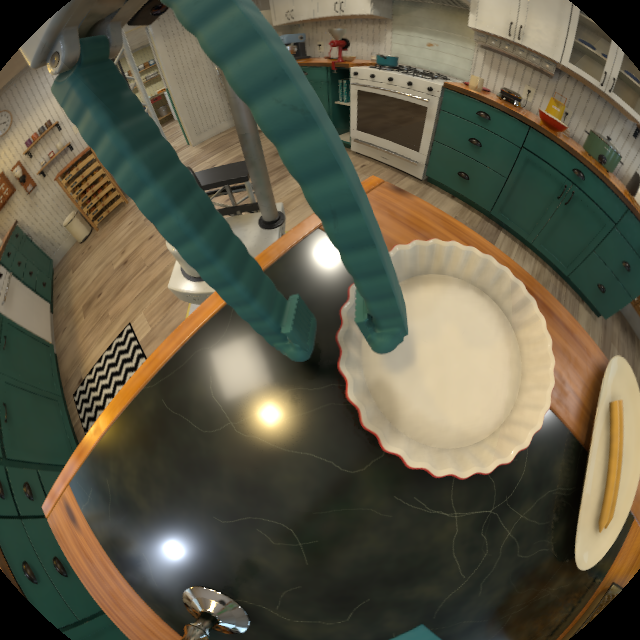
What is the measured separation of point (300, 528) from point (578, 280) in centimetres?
219.5

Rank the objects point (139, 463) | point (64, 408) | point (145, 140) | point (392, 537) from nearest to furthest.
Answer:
point (145, 140), point (392, 537), point (139, 463), point (64, 408)

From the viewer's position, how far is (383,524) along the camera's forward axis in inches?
6.86

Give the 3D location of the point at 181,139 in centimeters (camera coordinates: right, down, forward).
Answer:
(-226.9, -295.8, 277.3)

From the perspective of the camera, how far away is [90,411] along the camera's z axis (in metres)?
1.034

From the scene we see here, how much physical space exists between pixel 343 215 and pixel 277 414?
20.0cm

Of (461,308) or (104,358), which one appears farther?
(104,358)

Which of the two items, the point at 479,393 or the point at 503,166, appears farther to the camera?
the point at 503,166

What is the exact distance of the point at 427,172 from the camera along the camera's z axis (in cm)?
157.1

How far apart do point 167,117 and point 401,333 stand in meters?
7.411

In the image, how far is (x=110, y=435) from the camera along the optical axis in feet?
0.715

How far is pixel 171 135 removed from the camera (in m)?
3.040

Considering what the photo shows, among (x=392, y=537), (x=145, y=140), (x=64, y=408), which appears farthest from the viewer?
(x=64, y=408)

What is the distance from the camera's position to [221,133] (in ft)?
8.458

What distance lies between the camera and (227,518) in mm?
182

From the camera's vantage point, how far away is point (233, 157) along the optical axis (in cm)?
211.5

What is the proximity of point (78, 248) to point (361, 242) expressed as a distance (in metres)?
3.512

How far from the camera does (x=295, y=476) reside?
0.203m

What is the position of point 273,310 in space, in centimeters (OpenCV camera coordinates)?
(-3.5, -0.7, 18.1)

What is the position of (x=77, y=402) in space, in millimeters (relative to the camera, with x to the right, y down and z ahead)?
(-1737, 591, 1057)

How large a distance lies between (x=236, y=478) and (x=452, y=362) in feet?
0.844

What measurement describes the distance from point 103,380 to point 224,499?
163.7 centimetres

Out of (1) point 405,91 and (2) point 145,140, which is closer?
(2) point 145,140
